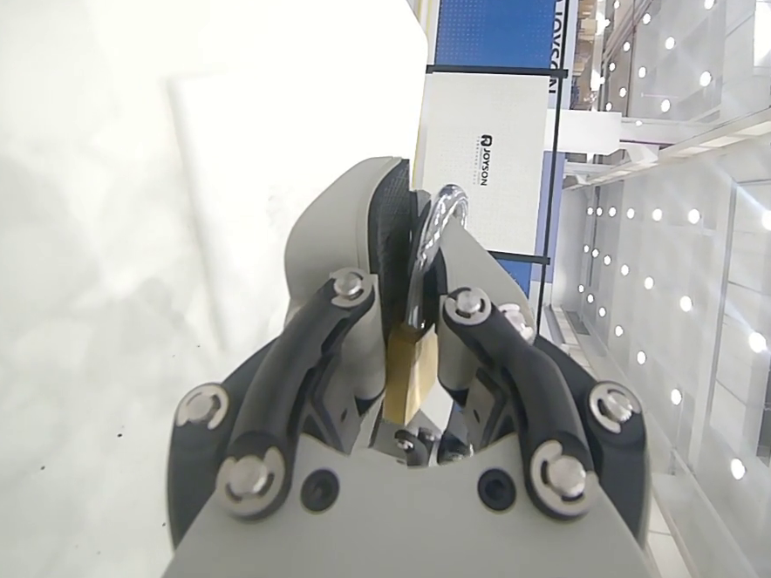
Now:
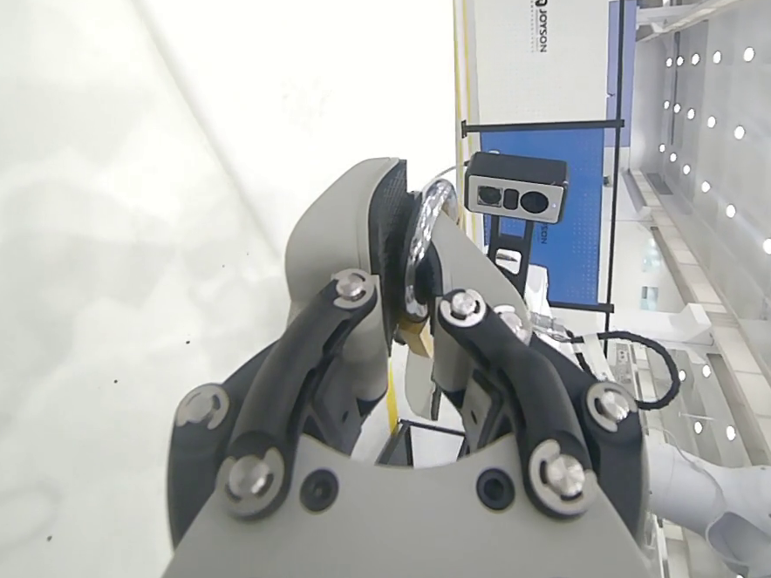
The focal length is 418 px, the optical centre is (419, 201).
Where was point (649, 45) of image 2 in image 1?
[573, 194]
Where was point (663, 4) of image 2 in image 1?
[587, 161]
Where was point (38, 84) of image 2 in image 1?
[72, 155]
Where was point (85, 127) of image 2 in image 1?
[97, 200]
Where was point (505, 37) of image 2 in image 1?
[451, 166]
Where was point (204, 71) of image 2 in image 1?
[210, 166]
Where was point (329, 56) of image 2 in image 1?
[312, 167]
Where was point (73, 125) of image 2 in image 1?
[88, 197]
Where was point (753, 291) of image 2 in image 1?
[663, 441]
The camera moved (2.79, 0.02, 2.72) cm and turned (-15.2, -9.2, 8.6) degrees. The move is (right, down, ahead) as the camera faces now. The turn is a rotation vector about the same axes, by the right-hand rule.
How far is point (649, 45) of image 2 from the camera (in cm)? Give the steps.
In image 1: (573, 194)
Lens distortion: small
Corrected for the turn = (573, 194) rotated by (15.2, 9.2, -8.6) degrees = (653, 43)
Parallax in x = 653 - 649 = 4 px, too small to triangulate
Estimated depth: about 659.0 cm
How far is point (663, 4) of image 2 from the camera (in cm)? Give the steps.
In image 1: (587, 161)
Lens distortion: small
Corrected for the turn = (587, 161) rotated by (15.2, 9.2, -8.6) degrees = (670, -1)
Parallax in x = 670 - 663 = 7 px, too small to triangulate
Estimated depth: about 627.9 cm
